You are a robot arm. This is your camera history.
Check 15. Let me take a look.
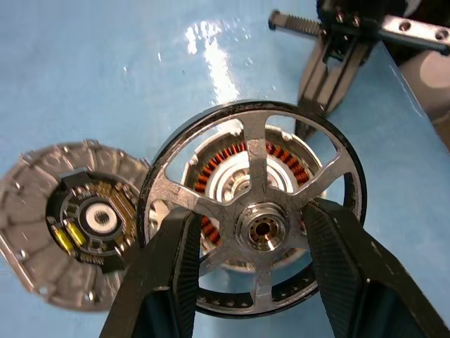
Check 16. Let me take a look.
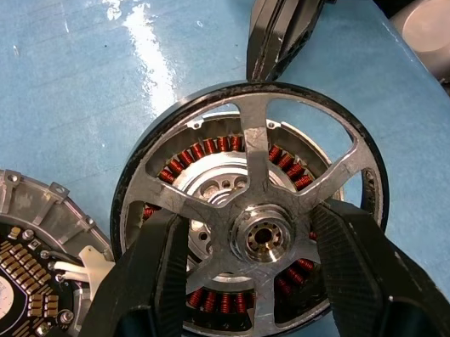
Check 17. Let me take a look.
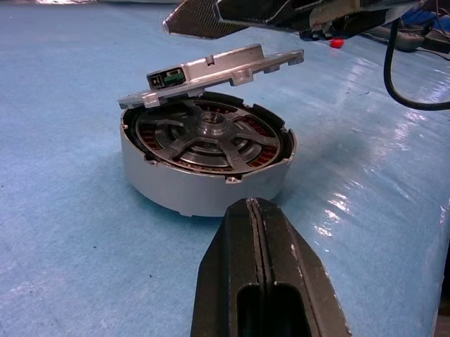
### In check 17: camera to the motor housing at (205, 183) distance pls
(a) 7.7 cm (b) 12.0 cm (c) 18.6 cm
(b)

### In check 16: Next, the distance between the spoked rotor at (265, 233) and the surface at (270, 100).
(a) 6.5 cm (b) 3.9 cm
(b)

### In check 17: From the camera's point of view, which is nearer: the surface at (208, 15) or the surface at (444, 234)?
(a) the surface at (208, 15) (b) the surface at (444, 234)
(a)

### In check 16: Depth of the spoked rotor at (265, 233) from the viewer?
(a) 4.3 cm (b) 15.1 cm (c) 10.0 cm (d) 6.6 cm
(c)

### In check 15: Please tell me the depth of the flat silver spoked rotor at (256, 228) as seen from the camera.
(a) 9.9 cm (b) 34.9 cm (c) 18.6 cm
(a)

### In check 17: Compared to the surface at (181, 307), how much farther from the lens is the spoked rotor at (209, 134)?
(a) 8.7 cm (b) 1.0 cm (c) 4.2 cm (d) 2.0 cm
(c)

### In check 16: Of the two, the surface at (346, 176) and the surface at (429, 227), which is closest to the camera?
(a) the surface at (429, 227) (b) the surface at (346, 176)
(b)

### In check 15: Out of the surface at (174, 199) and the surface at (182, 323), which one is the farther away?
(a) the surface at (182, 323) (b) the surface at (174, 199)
(b)

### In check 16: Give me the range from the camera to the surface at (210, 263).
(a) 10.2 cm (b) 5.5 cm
(a)

